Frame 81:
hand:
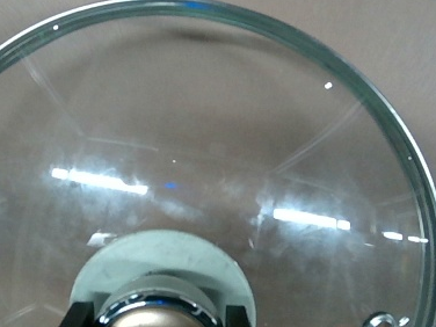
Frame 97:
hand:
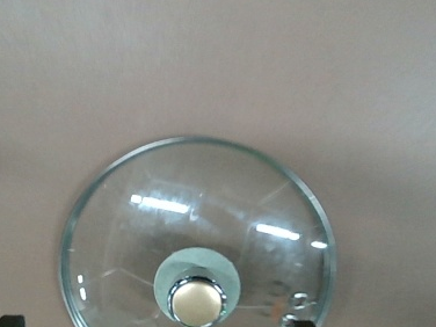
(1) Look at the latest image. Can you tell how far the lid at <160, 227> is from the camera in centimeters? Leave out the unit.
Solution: 38.8
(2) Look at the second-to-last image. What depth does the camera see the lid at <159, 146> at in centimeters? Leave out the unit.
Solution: 23.7
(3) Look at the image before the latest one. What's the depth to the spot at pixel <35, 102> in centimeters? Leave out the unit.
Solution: 22.8
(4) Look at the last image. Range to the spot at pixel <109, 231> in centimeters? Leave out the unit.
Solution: 38.7
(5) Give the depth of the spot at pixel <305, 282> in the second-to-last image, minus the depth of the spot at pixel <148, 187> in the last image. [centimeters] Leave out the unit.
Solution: -12.9
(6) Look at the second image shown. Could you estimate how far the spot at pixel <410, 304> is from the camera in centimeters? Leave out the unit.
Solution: 41.2
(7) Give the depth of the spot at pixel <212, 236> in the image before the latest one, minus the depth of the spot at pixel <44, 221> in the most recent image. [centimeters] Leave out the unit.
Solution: -13.8
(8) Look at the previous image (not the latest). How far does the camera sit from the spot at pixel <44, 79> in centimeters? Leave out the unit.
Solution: 22.6
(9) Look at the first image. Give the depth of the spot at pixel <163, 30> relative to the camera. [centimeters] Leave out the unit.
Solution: 22.7
